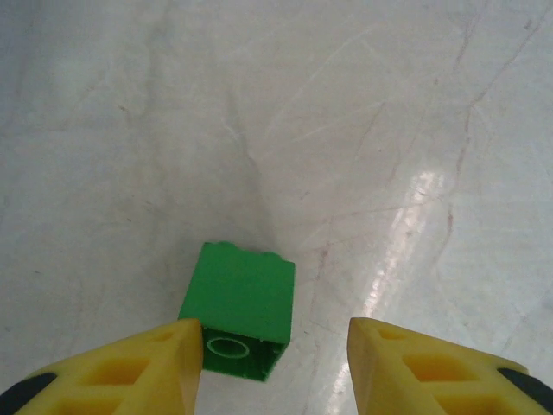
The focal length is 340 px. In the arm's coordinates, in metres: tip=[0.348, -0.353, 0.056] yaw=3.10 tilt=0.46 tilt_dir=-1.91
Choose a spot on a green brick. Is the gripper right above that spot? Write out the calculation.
Green brick: at (238, 309)
Where the gripper would land: (273, 335)
Error right in the picture ~ -0.010 m
Error up in the picture ~ 0.007 m
Picture right, in the arm's axes = (cos(yaw), sin(yaw)) = (cos(3.10), sin(3.10)) = (-0.999, 0.042)
Picture up, in the arm's axes = (-sin(yaw), cos(yaw)) = (-0.042, -0.999)
Move = error right * picture right + error up * picture up = -0.010 * (-0.999, 0.042) + 0.007 * (-0.042, -0.999) = (0.010, -0.007) m
Goal = tip + move = (0.348, -0.353) + (0.010, -0.007) = (0.358, -0.360) m
Distance to move = sqrt(0.010**2 + (-0.007)**2) = 0.012 m
Lined up (within 0.02 m)? 0.012 < 0.02, so yes
